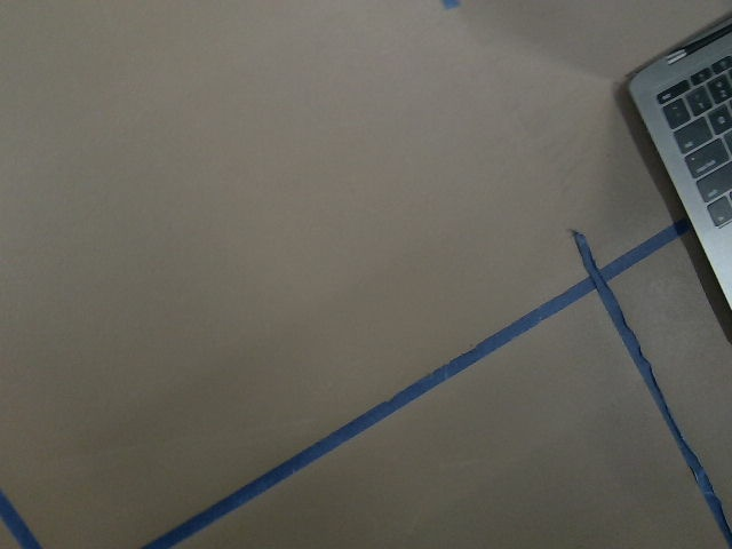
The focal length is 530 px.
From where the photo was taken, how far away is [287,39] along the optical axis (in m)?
0.336

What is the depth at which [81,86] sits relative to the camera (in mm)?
322

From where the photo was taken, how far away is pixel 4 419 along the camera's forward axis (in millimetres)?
323

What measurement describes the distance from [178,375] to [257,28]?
224mm

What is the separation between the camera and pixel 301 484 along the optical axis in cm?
34.8

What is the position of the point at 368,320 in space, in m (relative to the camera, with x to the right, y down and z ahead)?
(0.001, 0.028, 0.349)

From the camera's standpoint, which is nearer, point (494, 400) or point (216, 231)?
point (216, 231)

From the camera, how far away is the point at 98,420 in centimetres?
33.0

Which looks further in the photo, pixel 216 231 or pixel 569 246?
pixel 569 246

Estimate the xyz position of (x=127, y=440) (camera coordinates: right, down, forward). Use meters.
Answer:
(-0.150, 0.102, 0.333)

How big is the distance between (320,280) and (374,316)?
0.139 ft

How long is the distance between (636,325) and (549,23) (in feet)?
0.707

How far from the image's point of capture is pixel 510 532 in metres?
0.367

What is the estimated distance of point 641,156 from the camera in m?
0.368

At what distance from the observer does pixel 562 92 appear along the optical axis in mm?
360

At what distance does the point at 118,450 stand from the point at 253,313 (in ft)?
0.390

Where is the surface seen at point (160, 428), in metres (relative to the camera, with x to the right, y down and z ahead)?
(-0.130, 0.095, 0.335)

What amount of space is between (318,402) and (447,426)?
0.089 meters

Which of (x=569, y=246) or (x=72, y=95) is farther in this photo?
(x=569, y=246)

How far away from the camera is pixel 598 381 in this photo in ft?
1.217

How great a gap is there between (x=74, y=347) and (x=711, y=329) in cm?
43.0
